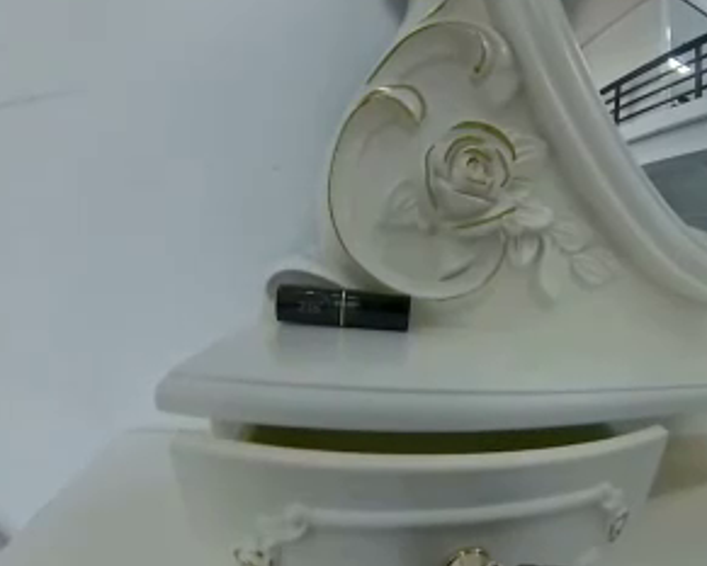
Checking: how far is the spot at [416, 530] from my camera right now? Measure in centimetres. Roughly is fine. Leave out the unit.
9
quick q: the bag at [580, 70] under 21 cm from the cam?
Can't see any bag
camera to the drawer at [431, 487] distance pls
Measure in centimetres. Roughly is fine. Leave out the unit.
9
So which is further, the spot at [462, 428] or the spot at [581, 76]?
spot at [581, 76]
